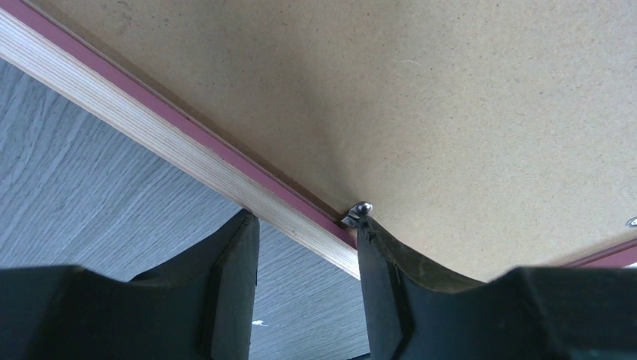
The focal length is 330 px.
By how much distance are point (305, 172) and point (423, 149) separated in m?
0.047

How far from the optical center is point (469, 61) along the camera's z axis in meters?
0.102

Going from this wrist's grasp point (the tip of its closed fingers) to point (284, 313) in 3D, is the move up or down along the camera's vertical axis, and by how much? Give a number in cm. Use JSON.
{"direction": "down", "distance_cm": 7.8}

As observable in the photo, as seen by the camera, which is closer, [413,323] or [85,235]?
[413,323]

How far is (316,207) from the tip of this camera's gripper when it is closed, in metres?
0.008

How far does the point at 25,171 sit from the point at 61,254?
0.219ft

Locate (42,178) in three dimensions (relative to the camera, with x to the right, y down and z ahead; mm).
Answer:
(-129, -1, 150)

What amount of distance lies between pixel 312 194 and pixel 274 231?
43 mm

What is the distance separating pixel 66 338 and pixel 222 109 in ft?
0.291

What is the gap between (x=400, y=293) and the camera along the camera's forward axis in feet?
0.228

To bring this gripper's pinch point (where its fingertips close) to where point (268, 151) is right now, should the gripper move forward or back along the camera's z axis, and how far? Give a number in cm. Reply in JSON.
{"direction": "back", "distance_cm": 2.3}

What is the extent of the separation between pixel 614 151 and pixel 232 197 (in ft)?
0.494

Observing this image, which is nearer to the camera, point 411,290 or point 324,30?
point 411,290

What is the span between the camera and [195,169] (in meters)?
0.119

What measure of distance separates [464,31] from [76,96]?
12.1 cm

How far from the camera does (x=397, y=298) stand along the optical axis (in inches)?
2.83

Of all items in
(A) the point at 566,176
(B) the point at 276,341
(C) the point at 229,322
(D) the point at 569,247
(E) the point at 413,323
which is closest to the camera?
(E) the point at 413,323

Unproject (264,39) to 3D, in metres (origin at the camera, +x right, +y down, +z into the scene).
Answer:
(-0.016, -0.043, 0.098)

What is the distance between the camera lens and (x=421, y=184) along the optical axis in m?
0.137

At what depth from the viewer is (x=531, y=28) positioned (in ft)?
0.313

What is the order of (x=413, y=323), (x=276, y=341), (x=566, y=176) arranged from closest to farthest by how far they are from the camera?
(x=413, y=323) < (x=566, y=176) < (x=276, y=341)

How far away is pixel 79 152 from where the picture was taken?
0.460 feet

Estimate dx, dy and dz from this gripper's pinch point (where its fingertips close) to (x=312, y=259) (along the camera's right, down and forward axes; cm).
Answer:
(0.0, 2.8, 4.1)

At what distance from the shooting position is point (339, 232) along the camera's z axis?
149 millimetres

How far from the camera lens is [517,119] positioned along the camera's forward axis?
0.116 meters

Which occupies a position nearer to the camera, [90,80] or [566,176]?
[90,80]

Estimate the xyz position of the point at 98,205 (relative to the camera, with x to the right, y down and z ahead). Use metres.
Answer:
(-0.111, 0.013, 0.162)
